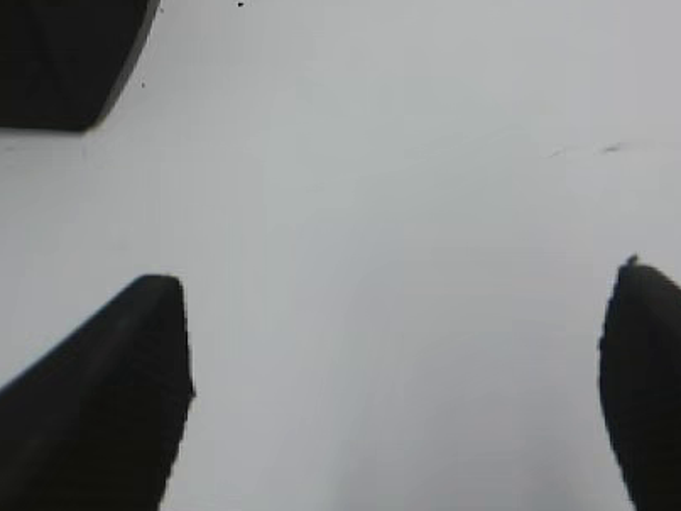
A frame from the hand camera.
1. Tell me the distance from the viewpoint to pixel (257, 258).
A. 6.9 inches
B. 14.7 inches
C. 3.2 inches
B. 14.7 inches
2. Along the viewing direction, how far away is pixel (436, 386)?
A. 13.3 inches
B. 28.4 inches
A. 13.3 inches
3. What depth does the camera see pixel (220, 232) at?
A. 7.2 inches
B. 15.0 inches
B. 15.0 inches
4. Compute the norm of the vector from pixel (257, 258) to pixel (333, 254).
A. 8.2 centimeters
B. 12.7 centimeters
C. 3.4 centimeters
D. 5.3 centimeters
C. 3.4 centimeters
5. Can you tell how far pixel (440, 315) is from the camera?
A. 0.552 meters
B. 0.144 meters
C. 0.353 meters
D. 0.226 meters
C. 0.353 meters
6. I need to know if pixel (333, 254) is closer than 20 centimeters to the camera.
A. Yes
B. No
B. No
